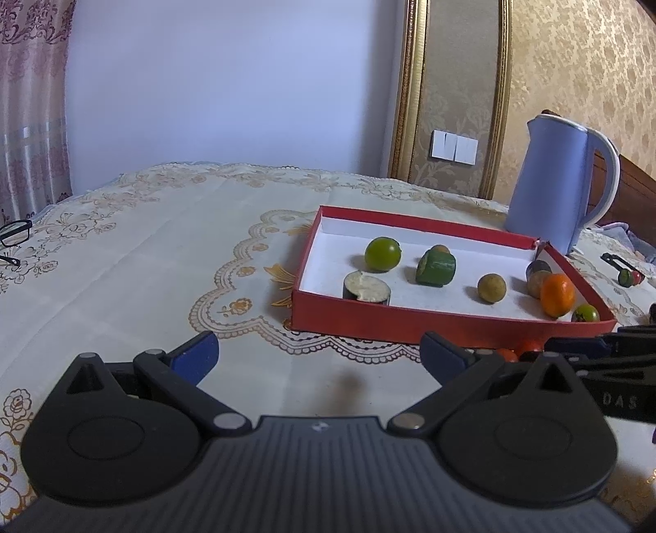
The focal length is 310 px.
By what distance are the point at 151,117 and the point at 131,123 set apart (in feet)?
0.271

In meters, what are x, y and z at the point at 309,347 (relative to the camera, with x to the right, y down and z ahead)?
(-0.006, 0.060, 0.200)

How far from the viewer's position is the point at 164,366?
83 mm

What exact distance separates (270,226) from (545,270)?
33.2cm

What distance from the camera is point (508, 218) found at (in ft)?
1.602

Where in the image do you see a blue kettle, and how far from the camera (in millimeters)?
(553, 180), 381 millimeters

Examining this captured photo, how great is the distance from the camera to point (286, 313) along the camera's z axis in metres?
0.229

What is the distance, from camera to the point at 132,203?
16.97 inches

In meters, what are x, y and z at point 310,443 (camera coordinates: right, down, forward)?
(-0.002, 0.037, 0.053)

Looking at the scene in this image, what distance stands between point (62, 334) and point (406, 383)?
0.254 metres

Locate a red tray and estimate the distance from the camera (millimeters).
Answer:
(410, 323), 198 millimeters

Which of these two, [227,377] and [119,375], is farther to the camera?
[227,377]

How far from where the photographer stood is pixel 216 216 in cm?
40.2

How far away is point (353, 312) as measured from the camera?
0.655ft

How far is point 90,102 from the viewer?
0.783 metres

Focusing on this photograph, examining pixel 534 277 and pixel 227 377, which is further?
pixel 534 277

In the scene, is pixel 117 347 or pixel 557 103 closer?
pixel 117 347

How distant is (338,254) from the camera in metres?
0.325

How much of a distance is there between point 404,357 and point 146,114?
1.079 m
